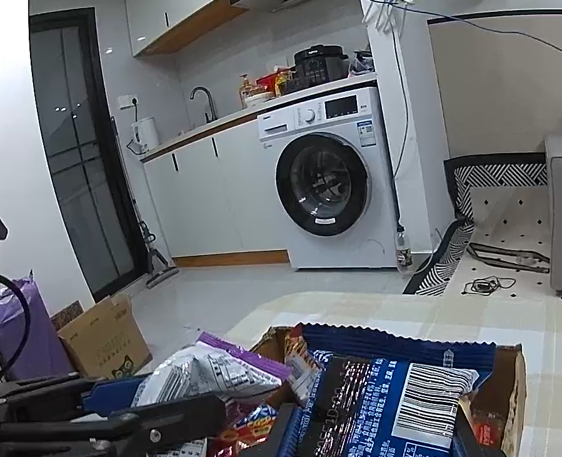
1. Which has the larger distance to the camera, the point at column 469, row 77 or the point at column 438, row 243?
The point at column 469, row 77
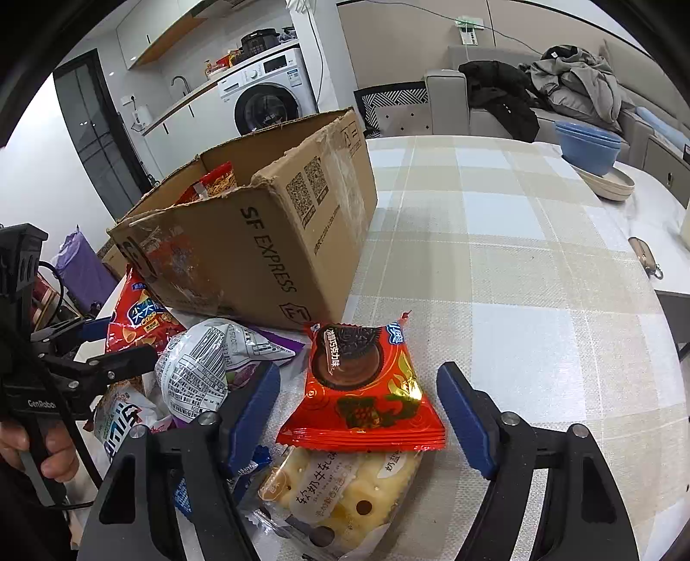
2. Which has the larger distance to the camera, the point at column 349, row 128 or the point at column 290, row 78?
The point at column 290, row 78
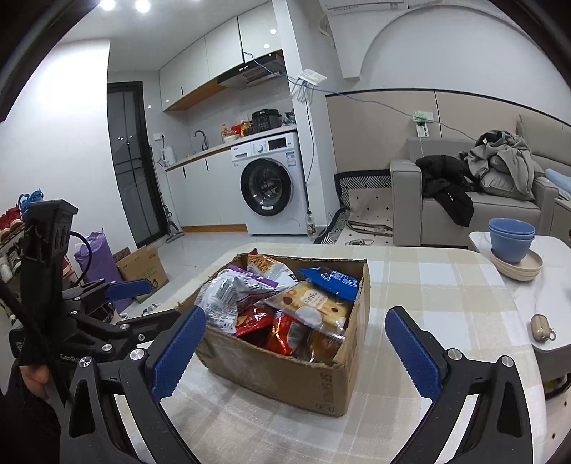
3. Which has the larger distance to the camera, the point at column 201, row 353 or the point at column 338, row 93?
The point at column 338, row 93
